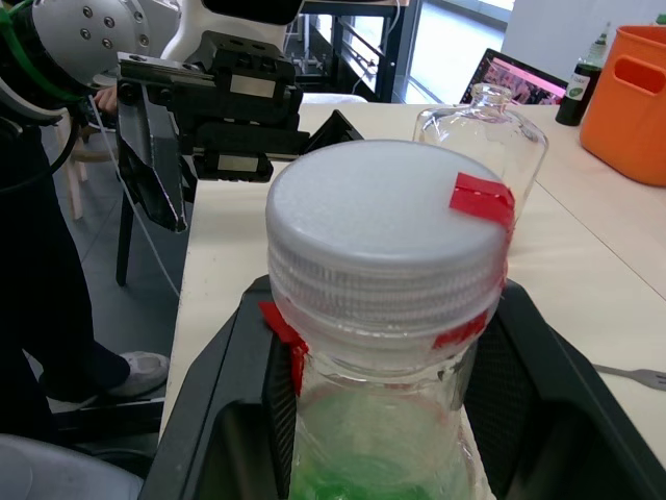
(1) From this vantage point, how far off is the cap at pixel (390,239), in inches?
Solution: 2.2 in
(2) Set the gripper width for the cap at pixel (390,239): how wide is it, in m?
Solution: 0.036 m
